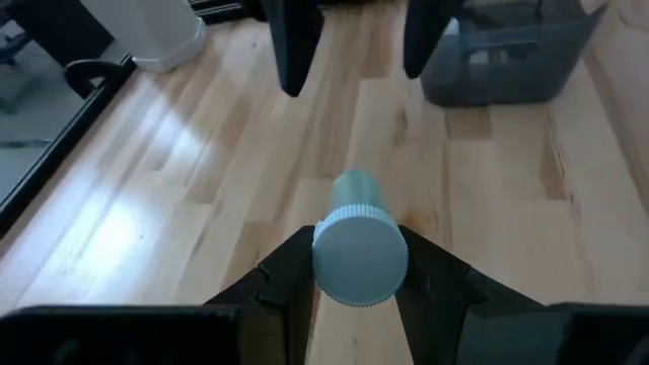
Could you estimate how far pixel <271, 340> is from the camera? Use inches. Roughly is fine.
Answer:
2 inches
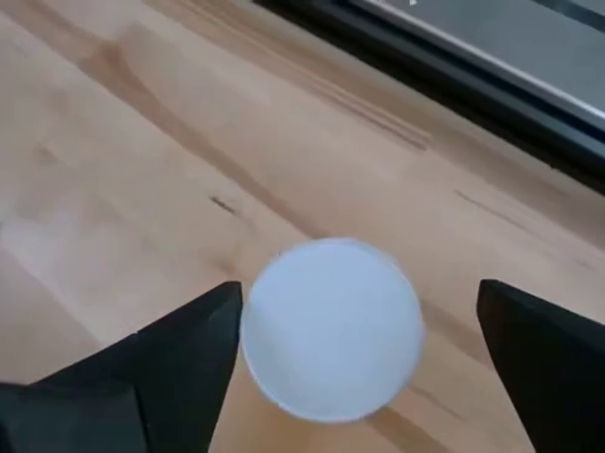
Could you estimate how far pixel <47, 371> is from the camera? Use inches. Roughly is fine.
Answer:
7 inches
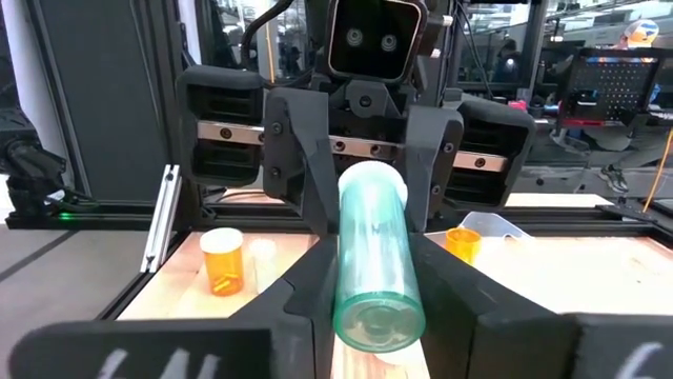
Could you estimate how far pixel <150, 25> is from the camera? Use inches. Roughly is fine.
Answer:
17 inches
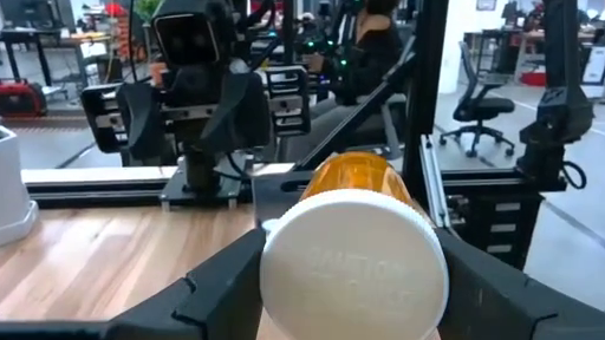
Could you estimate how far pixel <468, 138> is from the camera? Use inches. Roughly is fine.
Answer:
153 inches
